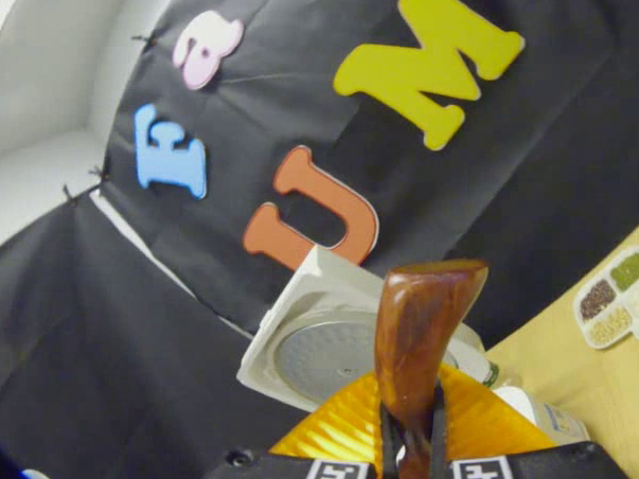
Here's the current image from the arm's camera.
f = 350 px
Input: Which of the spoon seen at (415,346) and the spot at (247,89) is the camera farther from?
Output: the spot at (247,89)
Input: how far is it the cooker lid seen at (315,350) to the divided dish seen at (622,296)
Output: 44.9 cm
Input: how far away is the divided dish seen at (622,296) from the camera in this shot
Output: 34.6 cm
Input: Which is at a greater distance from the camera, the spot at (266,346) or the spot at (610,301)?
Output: the spot at (610,301)
